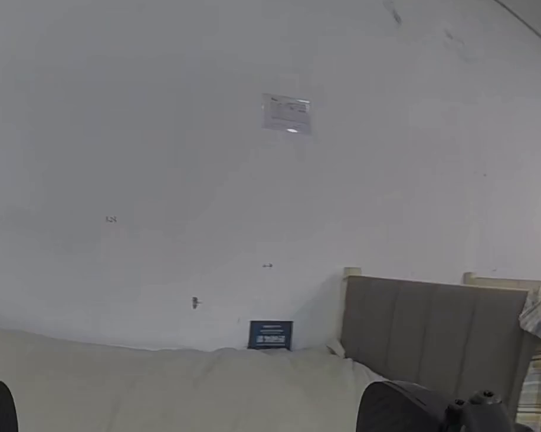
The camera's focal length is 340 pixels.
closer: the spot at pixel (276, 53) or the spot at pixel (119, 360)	the spot at pixel (119, 360)
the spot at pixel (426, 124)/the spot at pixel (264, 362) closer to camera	the spot at pixel (264, 362)
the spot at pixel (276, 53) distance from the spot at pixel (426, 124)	0.87 metres
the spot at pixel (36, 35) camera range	1.09 metres
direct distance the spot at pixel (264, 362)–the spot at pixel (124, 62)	1.28 metres
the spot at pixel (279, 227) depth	1.33 metres
